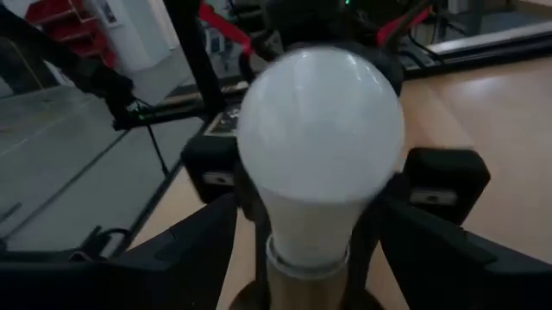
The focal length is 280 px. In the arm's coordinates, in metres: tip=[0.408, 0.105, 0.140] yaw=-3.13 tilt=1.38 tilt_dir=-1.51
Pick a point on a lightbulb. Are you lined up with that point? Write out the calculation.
Lightbulb: at (321, 124)
Spot straight below the gripper: (305, 203)
Offset right in the picture ≈ 0.011 m
Offset up in the picture ≈ -0.012 m (as if seen from straight overhead; perspective puts the point's pixel above the landing spot)
Picture right, in the arm's axes = (cos(yaw), sin(yaw)) = (cos(-3.13), sin(-3.13)) = (-1.000, -0.012)
Picture up, in the arm's axes = (-sin(yaw), cos(yaw)) = (0.012, -1.000)
Move = offset right × picture right + offset up × picture up = 0.011 × (-1.000, -0.012) + (-0.012) × (0.012, -1.000) = (-0.011, 0.012) m
Target = tip + move = (0.408, 0.105) + (-0.011, 0.012) = (0.397, 0.117) m
Length of the move = √((-0.011)² + 0.012²) = 0.016 m
Lined up (within 0.02 m)? 0.016 < 0.02, so yes
